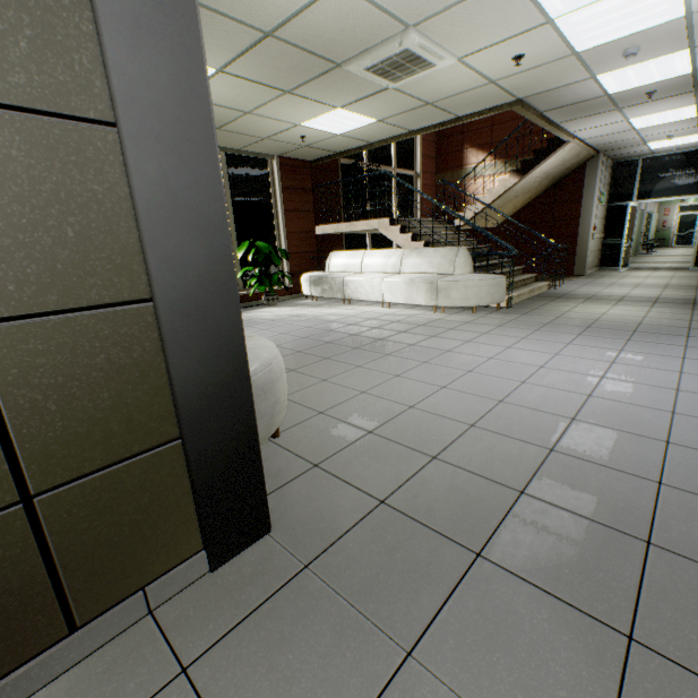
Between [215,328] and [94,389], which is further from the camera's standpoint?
[215,328]

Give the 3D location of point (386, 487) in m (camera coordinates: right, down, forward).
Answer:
(0.20, 0.74, 1.92)

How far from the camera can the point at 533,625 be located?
1.20 meters

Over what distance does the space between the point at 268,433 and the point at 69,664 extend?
1198mm

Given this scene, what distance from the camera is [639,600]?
1.26 meters

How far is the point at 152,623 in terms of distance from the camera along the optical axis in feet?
4.19

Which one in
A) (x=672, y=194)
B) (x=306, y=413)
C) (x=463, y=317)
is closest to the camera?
(x=306, y=413)

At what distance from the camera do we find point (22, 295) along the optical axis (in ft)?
3.12

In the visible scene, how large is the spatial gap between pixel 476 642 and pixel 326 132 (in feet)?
25.1

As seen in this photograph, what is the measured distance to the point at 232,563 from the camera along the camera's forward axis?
1.50 metres

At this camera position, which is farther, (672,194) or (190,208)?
(672,194)

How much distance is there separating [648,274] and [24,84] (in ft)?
43.0

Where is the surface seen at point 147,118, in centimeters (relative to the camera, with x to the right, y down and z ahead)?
(-59, -68, 107)

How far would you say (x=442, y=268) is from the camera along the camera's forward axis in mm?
6741

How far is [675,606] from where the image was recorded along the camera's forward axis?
123 cm

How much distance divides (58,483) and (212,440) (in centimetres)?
46

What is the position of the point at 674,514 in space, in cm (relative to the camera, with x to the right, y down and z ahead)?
(147, 75, 163)

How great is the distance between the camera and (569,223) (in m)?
10.7

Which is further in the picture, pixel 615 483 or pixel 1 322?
pixel 615 483

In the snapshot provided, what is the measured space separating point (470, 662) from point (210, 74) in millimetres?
5721

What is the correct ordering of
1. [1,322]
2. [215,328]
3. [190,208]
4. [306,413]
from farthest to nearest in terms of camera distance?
[306,413] > [215,328] > [190,208] > [1,322]

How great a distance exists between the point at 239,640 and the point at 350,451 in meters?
1.17

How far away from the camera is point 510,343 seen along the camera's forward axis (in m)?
4.36
